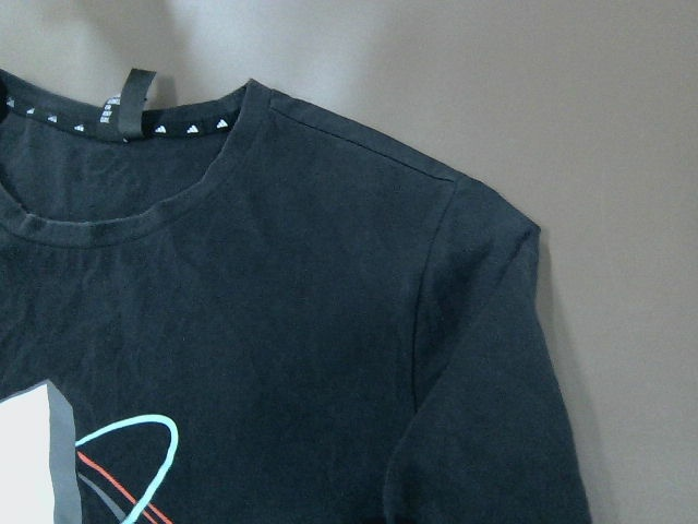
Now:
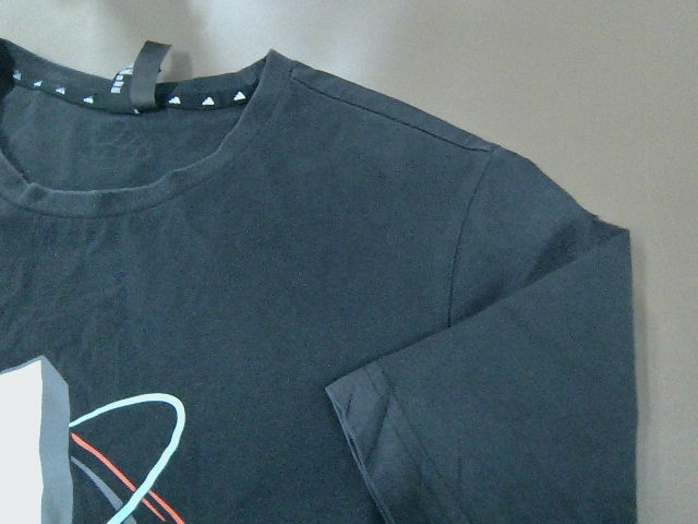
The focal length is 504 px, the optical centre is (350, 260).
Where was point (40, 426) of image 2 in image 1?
[49, 445]
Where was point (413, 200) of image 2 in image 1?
[385, 229]
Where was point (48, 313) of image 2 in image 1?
[51, 340]
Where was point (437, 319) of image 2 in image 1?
[404, 344]
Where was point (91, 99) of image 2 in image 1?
[81, 128]
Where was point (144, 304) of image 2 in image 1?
[138, 330]
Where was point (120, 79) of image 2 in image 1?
[108, 108]
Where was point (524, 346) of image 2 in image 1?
[479, 371]
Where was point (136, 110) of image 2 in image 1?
[125, 139]
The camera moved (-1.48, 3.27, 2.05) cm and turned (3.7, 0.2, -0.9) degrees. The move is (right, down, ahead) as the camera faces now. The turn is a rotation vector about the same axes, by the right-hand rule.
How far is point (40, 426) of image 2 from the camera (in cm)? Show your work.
Match in image 1: (49, 445)
Lens distortion: small
With the camera's turn undone = (49, 445) rotated by (-3.7, -0.2, 0.9) degrees = (35, 478)
Shift in y = 478 − 426 = 52 px
Pixels from centre = 478 − 260 = 218 px
Depth = (focal length × move down − pixels from centre × move ahead) / shift = (504 × 3.27 − 218 × 2.05) / 52 = (1648.08 − 446.9) / 52 = 1201.18 / 52 = 23.1 cm
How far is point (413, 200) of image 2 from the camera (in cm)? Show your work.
Match in image 1: (385, 229)
Lens distortion: small
With the camera's turn undone = (385, 229) rotated by (-3.7, -0.2, 0.9) degrees = (383, 262)
Shift in y = 262 − 200 = 62 px
Pixels from centre = 262 − 260 = 2 px
Depth = (focal length × move down − pixels from centre × move ahead) / shift = (504 × 3.27 − 2 × 2.05) / 62 = (1648.08 − 4.1) / 62 = 1643.98 / 62 = 26.5 cm
